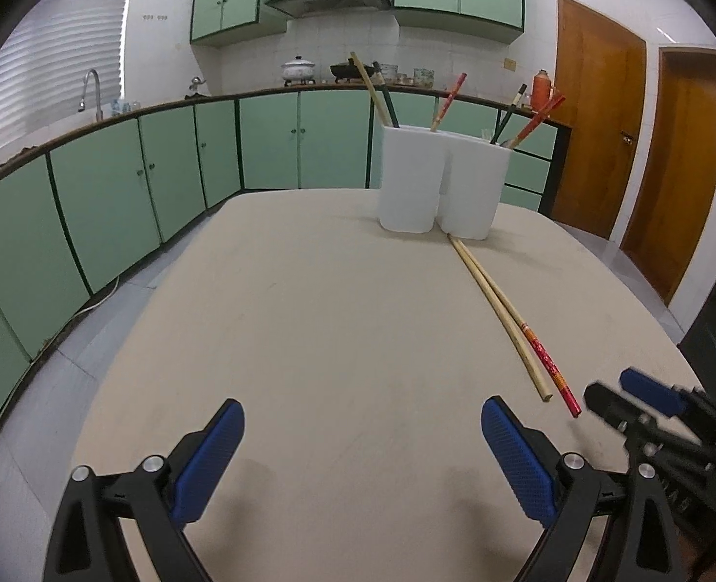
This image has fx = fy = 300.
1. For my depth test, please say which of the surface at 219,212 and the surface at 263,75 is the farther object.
surface at 263,75
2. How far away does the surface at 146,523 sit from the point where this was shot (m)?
0.038
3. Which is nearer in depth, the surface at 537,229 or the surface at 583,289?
surface at 583,289
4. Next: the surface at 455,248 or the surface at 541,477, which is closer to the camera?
surface at 541,477
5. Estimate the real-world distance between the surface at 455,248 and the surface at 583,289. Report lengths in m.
0.166
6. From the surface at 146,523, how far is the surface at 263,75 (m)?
2.775
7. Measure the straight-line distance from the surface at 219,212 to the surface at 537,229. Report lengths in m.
0.487
